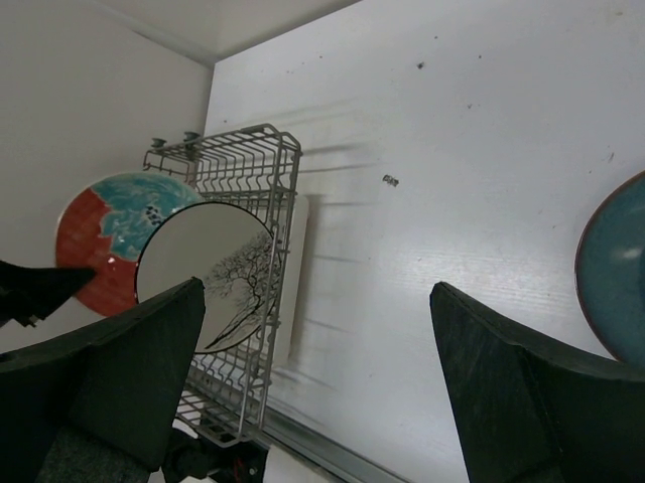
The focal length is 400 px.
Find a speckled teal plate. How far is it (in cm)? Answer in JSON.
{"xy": [610, 261], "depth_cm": 36.7}
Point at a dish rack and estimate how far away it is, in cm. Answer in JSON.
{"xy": [245, 168], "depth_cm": 72.1}
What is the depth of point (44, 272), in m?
0.490
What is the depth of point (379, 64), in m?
0.610
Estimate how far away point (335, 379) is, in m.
0.587
